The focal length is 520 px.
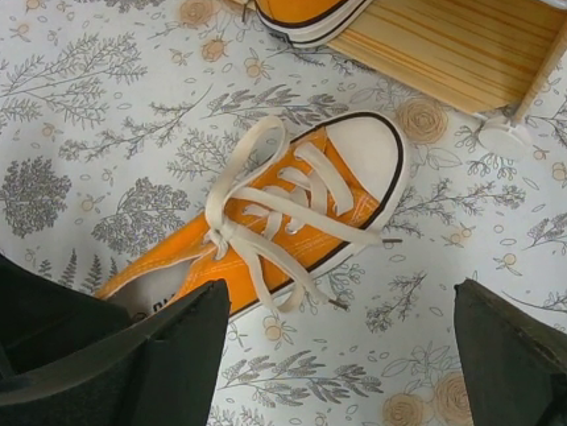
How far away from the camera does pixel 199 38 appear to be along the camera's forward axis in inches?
16.83

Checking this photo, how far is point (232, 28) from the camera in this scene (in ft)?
1.395

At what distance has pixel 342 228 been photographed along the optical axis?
0.315 metres

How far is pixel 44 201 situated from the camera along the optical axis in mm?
416

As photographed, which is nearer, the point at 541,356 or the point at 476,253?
the point at 541,356

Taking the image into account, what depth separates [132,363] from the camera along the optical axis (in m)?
0.090

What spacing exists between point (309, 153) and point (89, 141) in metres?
0.194

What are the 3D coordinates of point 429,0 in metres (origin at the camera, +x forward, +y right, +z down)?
(0.390, 0.112, -0.163)

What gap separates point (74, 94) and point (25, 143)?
0.054 m

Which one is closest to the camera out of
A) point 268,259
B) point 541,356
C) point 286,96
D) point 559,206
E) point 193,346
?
point 541,356

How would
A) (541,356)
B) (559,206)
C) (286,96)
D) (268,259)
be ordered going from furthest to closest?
(286,96) → (559,206) → (268,259) → (541,356)

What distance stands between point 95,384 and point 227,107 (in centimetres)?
34.8

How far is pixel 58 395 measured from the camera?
0.072 metres

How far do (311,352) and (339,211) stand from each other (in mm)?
105

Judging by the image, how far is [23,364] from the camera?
0.893 feet

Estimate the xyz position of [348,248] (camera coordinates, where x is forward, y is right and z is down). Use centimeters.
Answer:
(32.5, 4.2, 2.3)

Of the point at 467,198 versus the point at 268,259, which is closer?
the point at 268,259

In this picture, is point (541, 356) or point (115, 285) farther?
point (115, 285)

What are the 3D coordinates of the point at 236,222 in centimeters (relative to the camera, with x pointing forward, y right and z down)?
(31.5, -2.7, 0.6)

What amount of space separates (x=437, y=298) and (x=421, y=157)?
0.104m

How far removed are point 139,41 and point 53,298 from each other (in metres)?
0.236

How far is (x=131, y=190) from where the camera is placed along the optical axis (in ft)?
1.334

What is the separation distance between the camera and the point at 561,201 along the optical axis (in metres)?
0.351
